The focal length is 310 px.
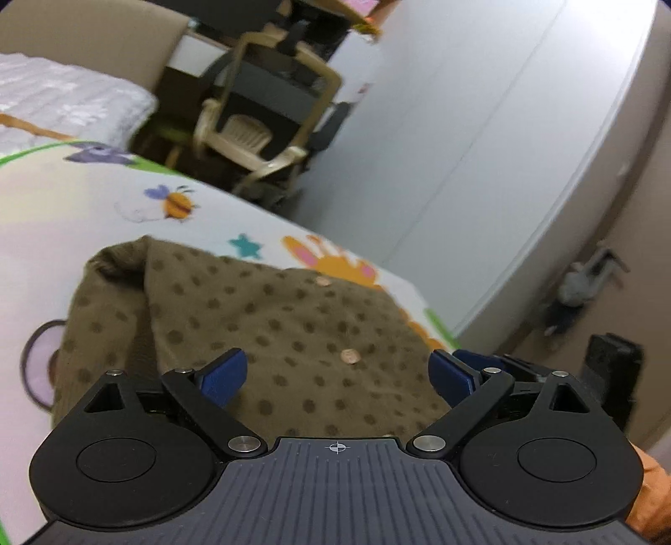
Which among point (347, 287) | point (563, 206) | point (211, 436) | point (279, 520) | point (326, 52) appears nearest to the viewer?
point (279, 520)

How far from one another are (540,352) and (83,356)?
4.431 feet

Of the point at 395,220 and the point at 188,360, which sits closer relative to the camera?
the point at 188,360

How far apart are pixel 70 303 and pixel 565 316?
1297 millimetres

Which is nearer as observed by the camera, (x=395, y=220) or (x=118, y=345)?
(x=118, y=345)

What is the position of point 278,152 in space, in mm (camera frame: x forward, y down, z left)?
(1150, -484, 227)

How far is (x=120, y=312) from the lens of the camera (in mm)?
177

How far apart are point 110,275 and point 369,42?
180.8cm

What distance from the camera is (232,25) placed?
113.3 cm

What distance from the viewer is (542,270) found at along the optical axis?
88.7 cm

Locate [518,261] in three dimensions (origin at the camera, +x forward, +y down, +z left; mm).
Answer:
(771, -38, -515)

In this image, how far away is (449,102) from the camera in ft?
3.32

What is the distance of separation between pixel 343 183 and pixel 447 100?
24.22 inches

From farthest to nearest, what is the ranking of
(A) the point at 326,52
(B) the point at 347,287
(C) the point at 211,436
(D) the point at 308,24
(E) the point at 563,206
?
(A) the point at 326,52 → (D) the point at 308,24 → (E) the point at 563,206 → (B) the point at 347,287 → (C) the point at 211,436

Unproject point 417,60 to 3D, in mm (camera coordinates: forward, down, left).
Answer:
(1160, -1001, -381)

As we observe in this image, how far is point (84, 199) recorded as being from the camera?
243 mm

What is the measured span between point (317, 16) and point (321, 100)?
1.093ft

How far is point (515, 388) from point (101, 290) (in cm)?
24.4

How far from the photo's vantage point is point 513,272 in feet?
2.56

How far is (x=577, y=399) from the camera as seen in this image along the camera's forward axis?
0.06 m

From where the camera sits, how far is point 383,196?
1201 millimetres

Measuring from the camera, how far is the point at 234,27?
1.14 metres

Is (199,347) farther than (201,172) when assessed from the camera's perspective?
No
